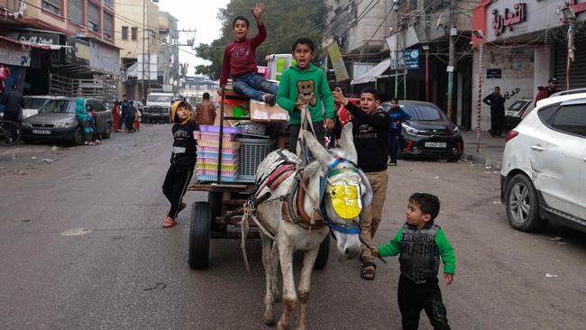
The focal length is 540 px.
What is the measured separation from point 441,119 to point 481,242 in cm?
1011

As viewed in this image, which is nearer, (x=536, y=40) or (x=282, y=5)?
(x=536, y=40)

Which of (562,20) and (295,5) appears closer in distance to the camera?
(562,20)

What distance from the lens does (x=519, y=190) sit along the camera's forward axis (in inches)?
288

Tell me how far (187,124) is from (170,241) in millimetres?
1462

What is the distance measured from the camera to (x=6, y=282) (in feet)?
16.3

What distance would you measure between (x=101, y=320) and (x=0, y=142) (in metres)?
16.2

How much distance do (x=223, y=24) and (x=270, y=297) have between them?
162ft

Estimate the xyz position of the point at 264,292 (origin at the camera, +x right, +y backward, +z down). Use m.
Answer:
(-0.25, -4.82, 1.14)

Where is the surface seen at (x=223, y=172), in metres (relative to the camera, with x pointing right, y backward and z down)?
(-0.68, -5.23, 0.07)

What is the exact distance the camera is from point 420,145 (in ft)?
50.2

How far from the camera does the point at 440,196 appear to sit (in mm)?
10031

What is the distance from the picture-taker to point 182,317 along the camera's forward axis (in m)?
4.20

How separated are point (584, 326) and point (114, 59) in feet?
120

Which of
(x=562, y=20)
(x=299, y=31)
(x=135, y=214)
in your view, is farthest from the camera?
(x=299, y=31)

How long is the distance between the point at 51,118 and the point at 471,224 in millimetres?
15643

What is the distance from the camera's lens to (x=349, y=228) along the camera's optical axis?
3082 mm

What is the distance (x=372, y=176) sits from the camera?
5.45 metres

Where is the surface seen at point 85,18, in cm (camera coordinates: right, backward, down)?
(-1343, -3484, -947)

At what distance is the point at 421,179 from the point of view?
11906 mm

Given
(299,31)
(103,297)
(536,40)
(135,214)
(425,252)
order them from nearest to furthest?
(425,252), (103,297), (135,214), (536,40), (299,31)

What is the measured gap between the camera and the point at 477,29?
65.6 feet

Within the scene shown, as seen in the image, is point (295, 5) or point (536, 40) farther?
point (295, 5)
